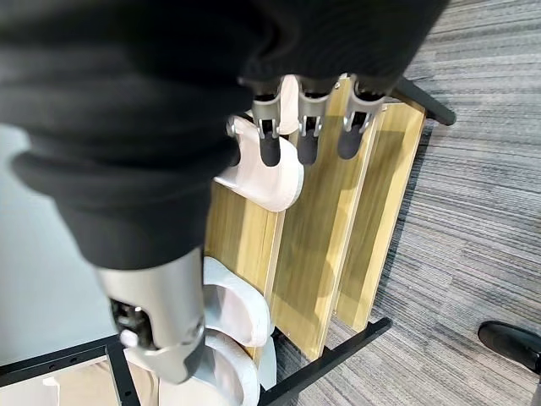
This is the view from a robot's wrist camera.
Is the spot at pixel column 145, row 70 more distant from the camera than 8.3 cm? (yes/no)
no
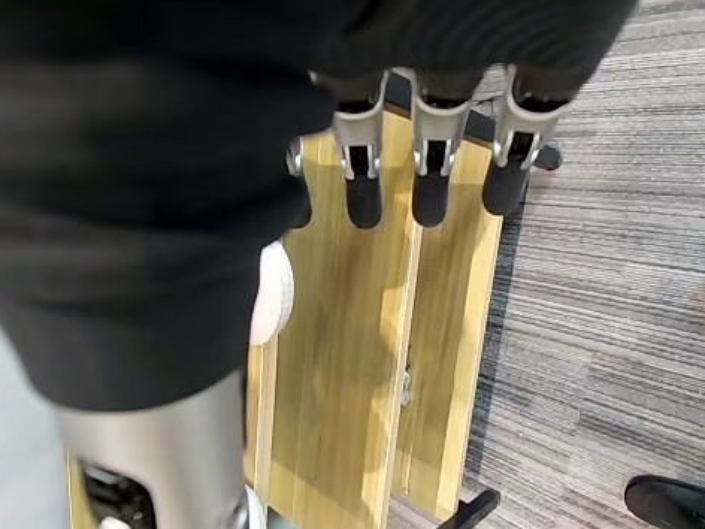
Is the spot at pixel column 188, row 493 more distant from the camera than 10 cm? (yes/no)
no
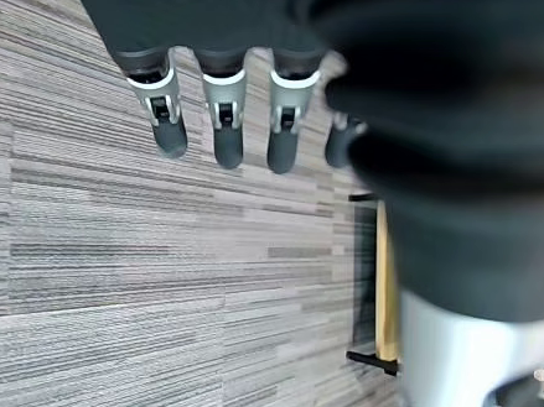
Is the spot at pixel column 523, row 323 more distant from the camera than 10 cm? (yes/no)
no
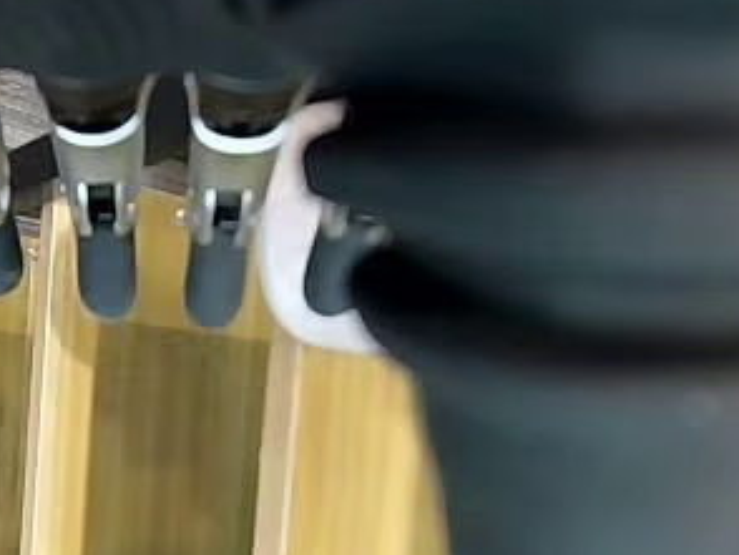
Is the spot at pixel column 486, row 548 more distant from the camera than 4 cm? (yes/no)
yes
